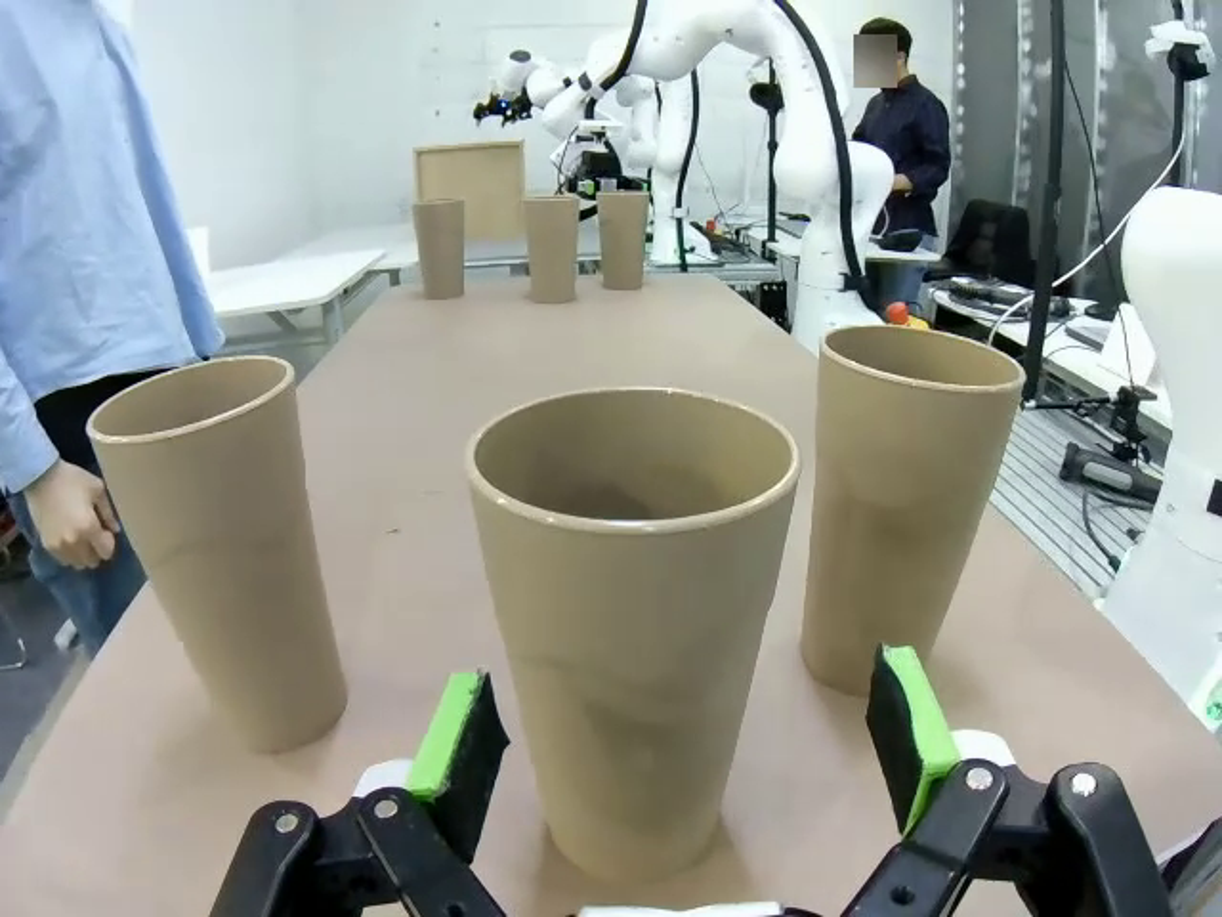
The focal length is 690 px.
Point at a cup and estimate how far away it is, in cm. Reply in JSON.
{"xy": [676, 539], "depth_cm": 14.4}
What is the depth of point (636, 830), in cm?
20.3
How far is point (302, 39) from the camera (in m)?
2.829
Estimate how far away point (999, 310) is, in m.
1.189
